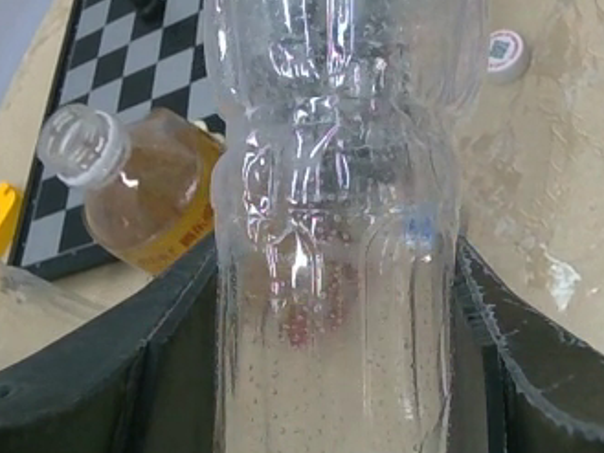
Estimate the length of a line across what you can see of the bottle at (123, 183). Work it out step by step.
Actual size ≈ 5.9 cm
Edges: (91, 235), (168, 112)
Size in the image = √((168 − 91)² + (235 − 112)²) = 145 px
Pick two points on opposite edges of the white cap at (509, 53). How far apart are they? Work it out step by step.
Actual size ≈ 2.9 cm
Edges: (507, 82), (511, 32)
Size in the image = √((511 − 507)² + (82 − 32)²) = 50 px
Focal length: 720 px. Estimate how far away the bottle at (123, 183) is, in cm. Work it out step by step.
Depth = focal length × actual size / size in the image = 720 × 5.9 / 145 = 29.3 cm
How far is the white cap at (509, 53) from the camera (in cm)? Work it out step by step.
Depth = focal length × actual size / size in the image = 720 × 2.9 / 50 = 41.8 cm
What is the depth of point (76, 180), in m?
0.27
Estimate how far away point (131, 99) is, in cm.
53.9
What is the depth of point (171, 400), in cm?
9.5
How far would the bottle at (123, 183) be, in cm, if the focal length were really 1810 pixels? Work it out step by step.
Depth = focal length × actual size / size in the image = 1810 × 5.9 / 145 = 73.6 cm
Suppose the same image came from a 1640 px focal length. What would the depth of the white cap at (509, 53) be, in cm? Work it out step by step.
Depth = focal length × actual size / size in the image = 1640 × 2.9 / 50 = 95.1 cm
